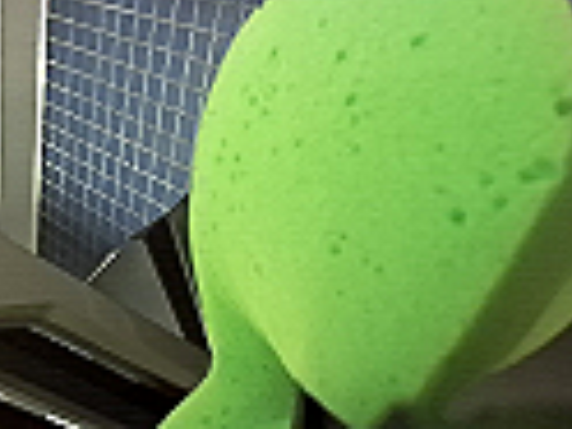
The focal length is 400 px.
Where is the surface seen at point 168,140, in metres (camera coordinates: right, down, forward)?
(-0.239, -0.150, 0.811)

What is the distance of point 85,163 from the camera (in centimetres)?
97.5

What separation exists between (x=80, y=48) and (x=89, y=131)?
0.608 feet

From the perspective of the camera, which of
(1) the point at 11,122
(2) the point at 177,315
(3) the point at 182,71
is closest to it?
(2) the point at 177,315

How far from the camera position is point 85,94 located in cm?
92.5

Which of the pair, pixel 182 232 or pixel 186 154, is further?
pixel 186 154

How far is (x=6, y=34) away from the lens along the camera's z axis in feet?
2.978

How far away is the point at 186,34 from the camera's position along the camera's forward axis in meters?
0.733

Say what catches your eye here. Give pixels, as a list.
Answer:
- bright green sponge (394,214)

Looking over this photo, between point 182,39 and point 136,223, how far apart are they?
1.365 feet

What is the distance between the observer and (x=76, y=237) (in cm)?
105.4

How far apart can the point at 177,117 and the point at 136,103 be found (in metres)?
0.124

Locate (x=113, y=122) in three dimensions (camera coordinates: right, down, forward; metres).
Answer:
(-0.387, -0.207, 0.890)

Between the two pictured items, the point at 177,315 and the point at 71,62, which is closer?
the point at 177,315

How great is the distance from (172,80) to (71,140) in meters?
0.387

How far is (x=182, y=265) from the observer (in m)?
0.521

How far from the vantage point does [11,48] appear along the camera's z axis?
92.7 cm

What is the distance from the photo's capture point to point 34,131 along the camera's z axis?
3.419ft
